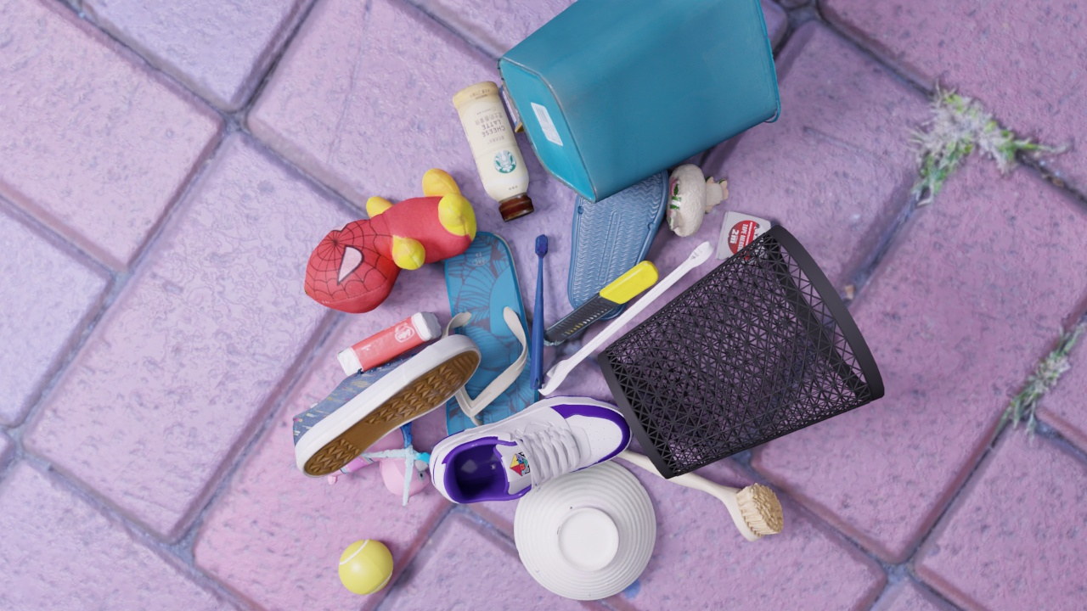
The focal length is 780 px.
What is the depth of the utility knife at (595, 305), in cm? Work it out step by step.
Edges: (544, 344), (655, 266)
Actual size across the line of sight ≈ 16.1 cm
Size in the image = √((655 - 544)² + (344 - 266)²) = 136 px
Depth = focal length × actual size / size in the image = 780 × 16.1 / 136 = 92.3 cm
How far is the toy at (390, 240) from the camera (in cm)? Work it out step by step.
Edges: (308, 296), (464, 196)
Actual size across the line of sight ≈ 21.6 cm
Size in the image = √((464 - 308)² + (296 - 196)²) = 185 px
Depth = focal length × actual size / size in the image = 780 × 21.6 / 185 = 91.1 cm
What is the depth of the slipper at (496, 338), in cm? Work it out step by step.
Edges: (487, 231), (491, 423)
Actual size across the line of sight ≈ 23.2 cm
Size in the image = √((491 - 487)² + (423 - 231)²) = 192 px
Depth = focal length × actual size / size in the image = 780 × 23.2 / 192 = 94.2 cm
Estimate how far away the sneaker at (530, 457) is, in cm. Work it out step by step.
Edges: (434, 485), (622, 413)
Actual size across the line of sight ≈ 22.8 cm
Size in the image = √((622 - 434)² + (485 - 413)²) = 201 px
Depth = focal length × actual size / size in the image = 780 × 22.8 / 201 = 88.5 cm
